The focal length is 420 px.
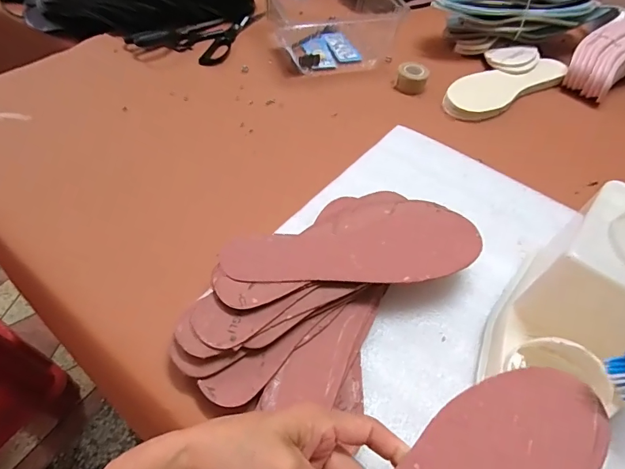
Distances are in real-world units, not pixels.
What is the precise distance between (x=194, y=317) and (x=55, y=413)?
960 millimetres

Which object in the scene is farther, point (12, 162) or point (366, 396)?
point (12, 162)

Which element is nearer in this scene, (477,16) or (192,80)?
(192,80)

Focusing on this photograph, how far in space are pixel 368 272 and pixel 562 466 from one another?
7.23 inches

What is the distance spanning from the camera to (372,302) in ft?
1.25

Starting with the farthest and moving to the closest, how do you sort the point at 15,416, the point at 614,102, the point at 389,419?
1. the point at 15,416
2. the point at 614,102
3. the point at 389,419

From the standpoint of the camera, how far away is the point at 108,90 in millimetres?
577

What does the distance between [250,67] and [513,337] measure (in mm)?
522

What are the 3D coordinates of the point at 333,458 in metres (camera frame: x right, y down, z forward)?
(0.012, 0.140, 0.263)

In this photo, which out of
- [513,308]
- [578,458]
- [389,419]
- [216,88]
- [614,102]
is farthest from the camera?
[614,102]

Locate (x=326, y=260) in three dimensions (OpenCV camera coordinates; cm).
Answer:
(1.1, 2.3, 37.4)

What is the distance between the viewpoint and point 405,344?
0.38m

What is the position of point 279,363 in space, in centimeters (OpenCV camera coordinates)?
(-2.7, 10.3, 33.2)

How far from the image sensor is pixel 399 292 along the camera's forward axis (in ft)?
1.33

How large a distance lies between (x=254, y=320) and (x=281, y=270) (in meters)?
0.05

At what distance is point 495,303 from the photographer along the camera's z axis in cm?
41.6

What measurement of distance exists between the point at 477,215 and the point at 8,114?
60.2cm

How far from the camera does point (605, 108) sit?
654 mm

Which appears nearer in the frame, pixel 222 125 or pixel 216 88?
pixel 222 125

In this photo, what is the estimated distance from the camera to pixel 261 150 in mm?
536

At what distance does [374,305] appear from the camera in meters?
0.38

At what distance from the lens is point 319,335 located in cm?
35.3

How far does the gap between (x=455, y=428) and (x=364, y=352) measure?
106 millimetres
